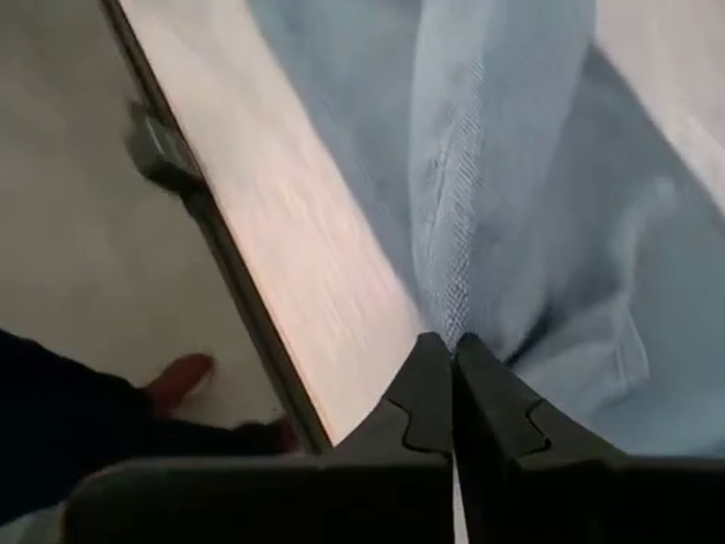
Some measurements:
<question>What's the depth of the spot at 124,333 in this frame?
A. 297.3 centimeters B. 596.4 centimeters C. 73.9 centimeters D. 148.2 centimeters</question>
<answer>D</answer>
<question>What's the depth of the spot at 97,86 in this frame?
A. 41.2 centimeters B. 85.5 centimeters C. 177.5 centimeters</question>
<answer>C</answer>
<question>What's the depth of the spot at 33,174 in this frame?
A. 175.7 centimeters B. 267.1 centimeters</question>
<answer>A</answer>
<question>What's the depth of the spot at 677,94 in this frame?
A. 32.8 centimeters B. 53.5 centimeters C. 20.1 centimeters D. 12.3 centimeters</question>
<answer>A</answer>
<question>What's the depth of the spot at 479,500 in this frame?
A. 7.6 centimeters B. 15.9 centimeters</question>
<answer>A</answer>
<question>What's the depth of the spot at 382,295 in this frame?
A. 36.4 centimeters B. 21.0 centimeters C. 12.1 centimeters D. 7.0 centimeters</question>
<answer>A</answer>
